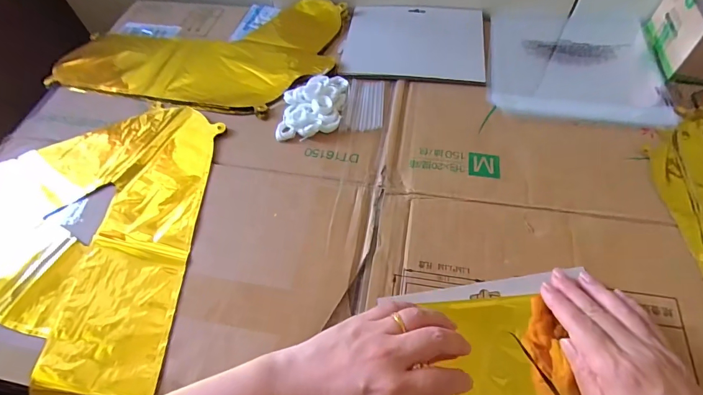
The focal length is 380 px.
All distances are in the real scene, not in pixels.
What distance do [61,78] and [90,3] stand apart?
1.443 feet

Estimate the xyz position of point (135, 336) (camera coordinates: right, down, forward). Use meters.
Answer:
(-0.196, 0.126, 0.343)

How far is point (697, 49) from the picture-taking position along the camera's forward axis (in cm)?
44.7

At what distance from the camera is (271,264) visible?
375mm

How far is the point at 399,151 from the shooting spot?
1.446 feet

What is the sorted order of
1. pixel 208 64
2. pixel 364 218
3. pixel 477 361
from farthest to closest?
pixel 208 64
pixel 364 218
pixel 477 361

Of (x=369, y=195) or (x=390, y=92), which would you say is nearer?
(x=369, y=195)

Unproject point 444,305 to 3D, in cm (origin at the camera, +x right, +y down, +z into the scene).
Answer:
(8.0, 9.3, 32.6)

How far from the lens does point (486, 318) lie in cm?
32.5

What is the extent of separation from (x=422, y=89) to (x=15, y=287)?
0.499m

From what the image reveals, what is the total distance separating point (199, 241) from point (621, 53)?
0.594m

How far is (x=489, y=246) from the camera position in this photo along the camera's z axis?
14.55 inches

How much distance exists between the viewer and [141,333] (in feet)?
1.127

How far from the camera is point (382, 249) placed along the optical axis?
375mm

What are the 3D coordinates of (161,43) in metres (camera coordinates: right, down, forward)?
(-0.299, -0.243, 0.596)

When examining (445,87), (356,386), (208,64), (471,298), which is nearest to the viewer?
(356,386)

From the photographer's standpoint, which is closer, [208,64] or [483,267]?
[483,267]

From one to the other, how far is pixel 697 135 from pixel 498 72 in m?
0.230

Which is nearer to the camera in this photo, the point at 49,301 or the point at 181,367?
the point at 181,367

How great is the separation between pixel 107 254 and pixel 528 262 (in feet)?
1.370

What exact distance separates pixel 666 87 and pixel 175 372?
0.639m

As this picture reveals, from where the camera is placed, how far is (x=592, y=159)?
1.375 feet

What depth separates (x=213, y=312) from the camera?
353 millimetres
